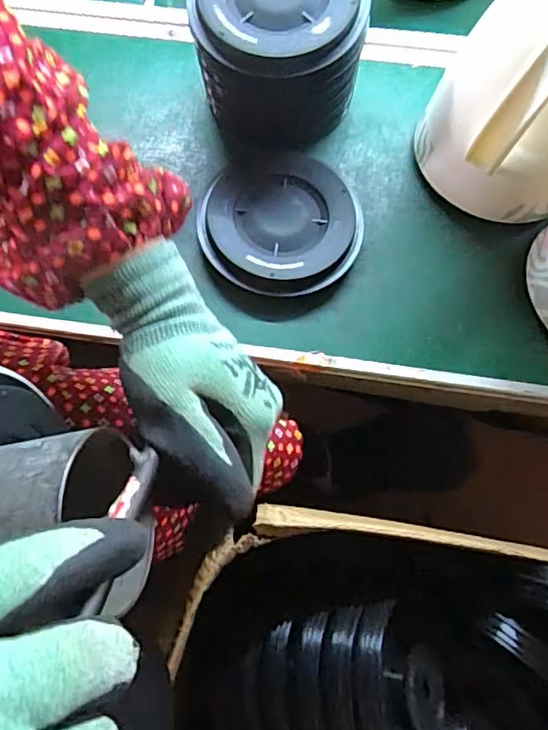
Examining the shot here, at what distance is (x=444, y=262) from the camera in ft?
1.676

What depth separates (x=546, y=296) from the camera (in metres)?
0.470

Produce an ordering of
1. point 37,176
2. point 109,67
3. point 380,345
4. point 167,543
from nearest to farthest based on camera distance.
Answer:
point 37,176 < point 167,543 < point 380,345 < point 109,67

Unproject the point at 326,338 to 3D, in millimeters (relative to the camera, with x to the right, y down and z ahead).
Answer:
(42, -27, 476)

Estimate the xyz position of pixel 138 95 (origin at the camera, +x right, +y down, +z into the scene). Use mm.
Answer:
(-141, -283, 530)

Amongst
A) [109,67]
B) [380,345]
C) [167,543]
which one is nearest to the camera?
[167,543]

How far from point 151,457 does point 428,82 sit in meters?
0.498

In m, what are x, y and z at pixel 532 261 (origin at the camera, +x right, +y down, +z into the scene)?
(0.218, -0.094, 0.488)

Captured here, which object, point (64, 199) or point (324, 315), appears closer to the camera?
point (64, 199)

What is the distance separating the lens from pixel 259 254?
0.469 meters

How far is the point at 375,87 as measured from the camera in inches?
21.94

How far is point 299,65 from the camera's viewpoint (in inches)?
15.88

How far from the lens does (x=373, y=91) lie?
21.88 inches

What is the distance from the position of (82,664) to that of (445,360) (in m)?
0.379

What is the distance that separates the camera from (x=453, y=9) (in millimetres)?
581

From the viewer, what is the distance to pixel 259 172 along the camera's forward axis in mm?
490

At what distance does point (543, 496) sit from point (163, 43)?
807 millimetres

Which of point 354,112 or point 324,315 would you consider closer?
point 324,315

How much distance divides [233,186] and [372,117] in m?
0.177

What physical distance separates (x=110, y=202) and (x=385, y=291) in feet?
0.941

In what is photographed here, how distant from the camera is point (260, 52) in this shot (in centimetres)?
39.8

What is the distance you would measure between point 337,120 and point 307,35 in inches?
4.86
